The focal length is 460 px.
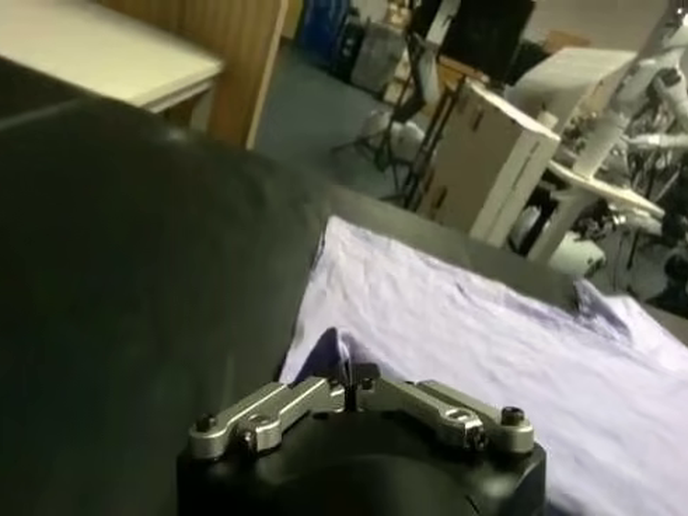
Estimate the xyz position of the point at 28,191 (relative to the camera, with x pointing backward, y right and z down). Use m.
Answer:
(-0.377, -0.266, -0.056)

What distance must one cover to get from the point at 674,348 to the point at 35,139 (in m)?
0.76

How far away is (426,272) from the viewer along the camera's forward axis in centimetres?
51.0

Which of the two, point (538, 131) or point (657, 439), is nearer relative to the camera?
point (657, 439)

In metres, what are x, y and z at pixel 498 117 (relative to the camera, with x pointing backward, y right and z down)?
(-1.495, 0.494, -0.452)

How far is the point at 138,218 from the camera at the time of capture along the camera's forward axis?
404 mm

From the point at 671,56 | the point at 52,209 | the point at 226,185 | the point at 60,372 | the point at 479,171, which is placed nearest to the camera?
the point at 60,372

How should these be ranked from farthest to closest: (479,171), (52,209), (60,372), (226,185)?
(479,171) → (226,185) → (52,209) → (60,372)

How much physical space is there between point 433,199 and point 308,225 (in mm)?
1451

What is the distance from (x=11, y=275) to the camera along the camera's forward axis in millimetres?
299

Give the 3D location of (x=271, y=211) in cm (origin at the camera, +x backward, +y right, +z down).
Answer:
(-50.8, -8.1, -5.2)

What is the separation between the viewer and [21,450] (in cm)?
21.6

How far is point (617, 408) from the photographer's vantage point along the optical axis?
424mm

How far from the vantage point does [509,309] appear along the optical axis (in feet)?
1.68

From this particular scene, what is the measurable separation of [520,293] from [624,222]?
2.08 m

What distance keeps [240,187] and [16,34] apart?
50.1cm

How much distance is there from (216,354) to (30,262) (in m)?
0.15

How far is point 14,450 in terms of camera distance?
215 millimetres

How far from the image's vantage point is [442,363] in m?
0.38

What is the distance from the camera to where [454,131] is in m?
1.90

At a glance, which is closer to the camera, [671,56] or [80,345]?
[80,345]

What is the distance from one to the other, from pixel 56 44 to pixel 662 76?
296.6cm

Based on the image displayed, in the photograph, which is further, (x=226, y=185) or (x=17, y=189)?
(x=226, y=185)
